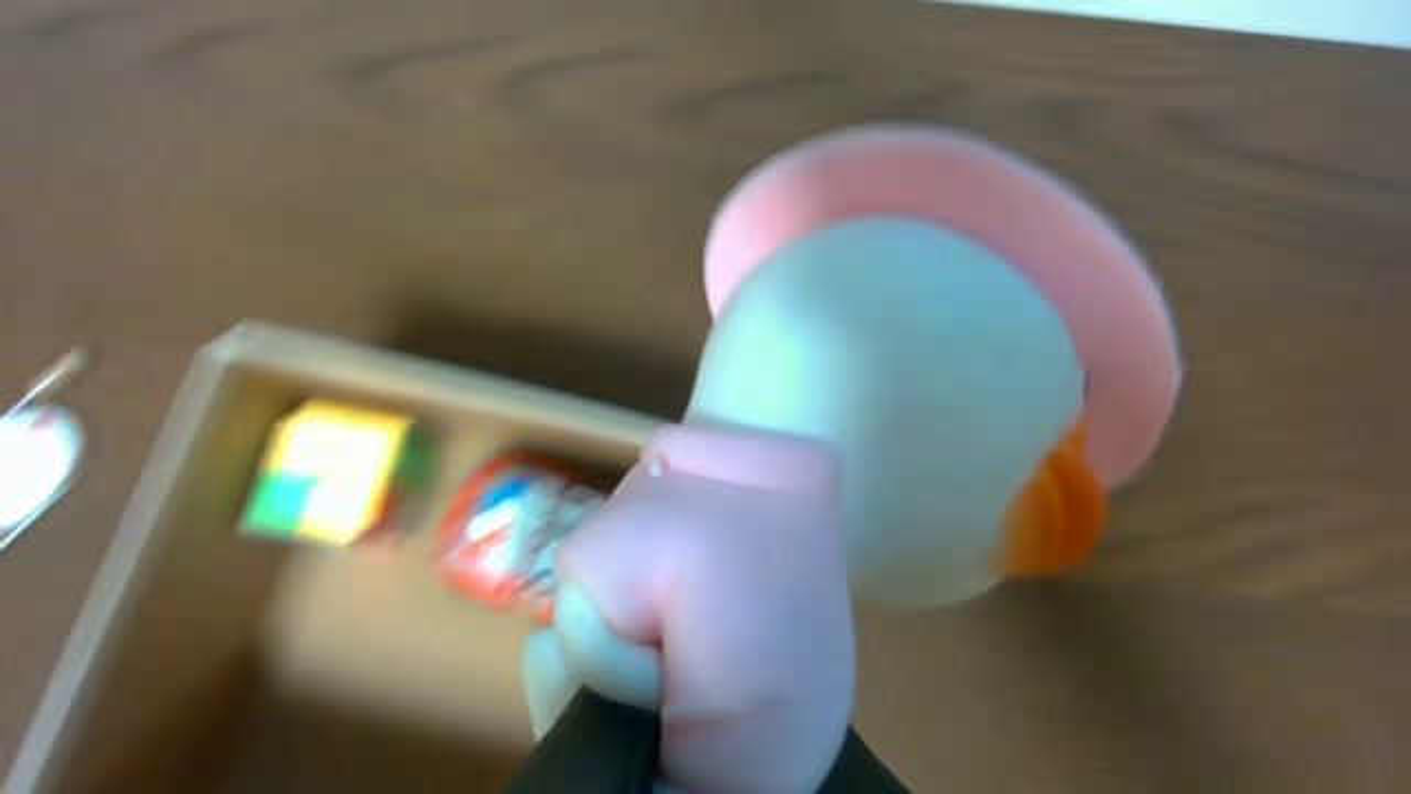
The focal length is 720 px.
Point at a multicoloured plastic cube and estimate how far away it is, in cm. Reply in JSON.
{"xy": [345, 466], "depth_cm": 30.2}
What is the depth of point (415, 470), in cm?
34.9
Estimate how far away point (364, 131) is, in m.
0.41
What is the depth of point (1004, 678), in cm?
33.4
